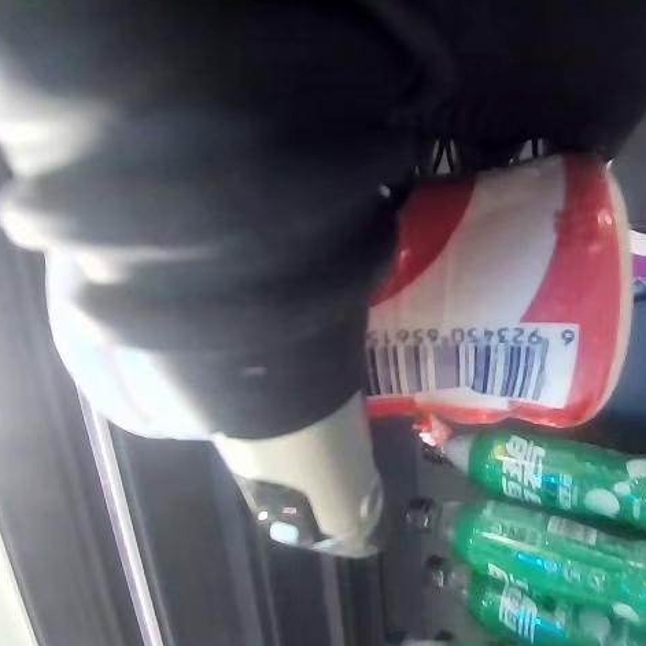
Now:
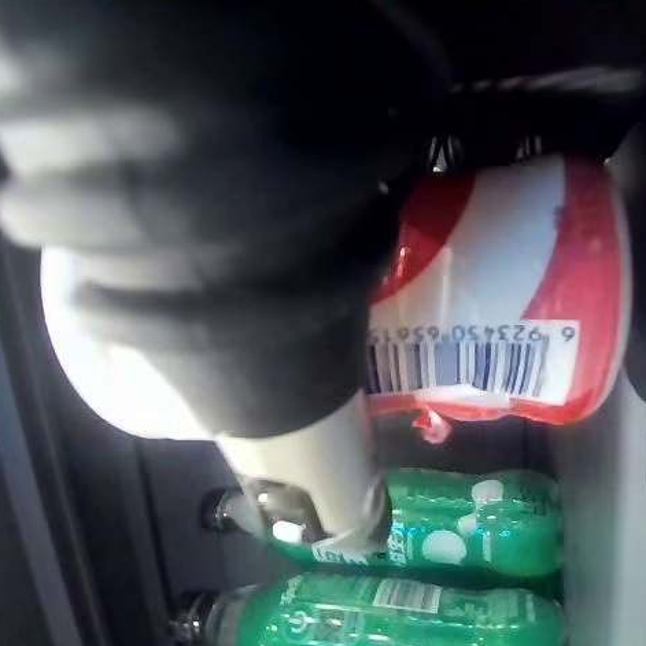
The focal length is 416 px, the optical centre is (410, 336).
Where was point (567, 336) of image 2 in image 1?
moved
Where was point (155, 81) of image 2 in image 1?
on the gripper
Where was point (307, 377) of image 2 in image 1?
on the gripper
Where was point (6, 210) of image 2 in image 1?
on the gripper
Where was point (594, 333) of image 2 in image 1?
moved
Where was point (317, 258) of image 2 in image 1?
on the gripper
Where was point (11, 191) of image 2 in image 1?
on the gripper
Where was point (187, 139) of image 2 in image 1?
on the gripper
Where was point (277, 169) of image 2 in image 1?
on the gripper
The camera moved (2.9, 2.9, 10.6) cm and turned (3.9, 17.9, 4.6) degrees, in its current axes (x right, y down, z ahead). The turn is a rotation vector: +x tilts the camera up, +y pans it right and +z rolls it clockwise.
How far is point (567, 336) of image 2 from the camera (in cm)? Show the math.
In image 1: it moved, so can't triangulate
Depth ≈ 8.0 cm
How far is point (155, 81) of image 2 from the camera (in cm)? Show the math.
In image 1: it moves with the camera, so can't triangulate
Depth ≈ 3.9 cm
